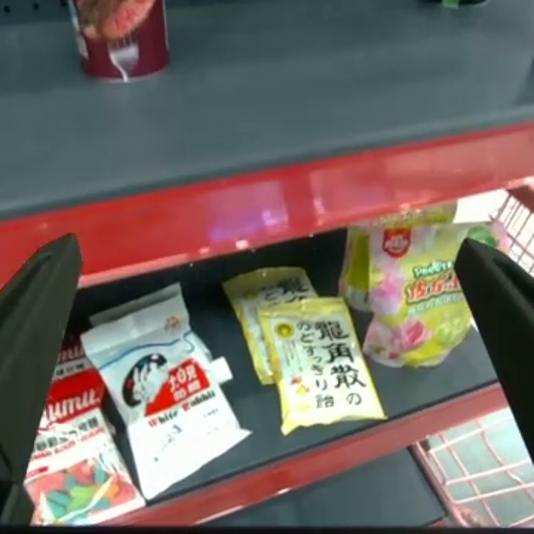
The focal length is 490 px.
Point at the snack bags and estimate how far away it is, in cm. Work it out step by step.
Pixel: (318, 356)
Opposite edges: (273, 369), (361, 351)
Size in pixels = √((361 - 273)² + (369 - 351)²) = 90 px
Physical size ≈ 12.6 cm
Depth = focal length × physical size / size in pixels = 490 × 12.6 / 90 = 68.6 cm
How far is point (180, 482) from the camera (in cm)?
55.8
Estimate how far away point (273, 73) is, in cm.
35.6
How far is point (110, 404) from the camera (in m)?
0.61
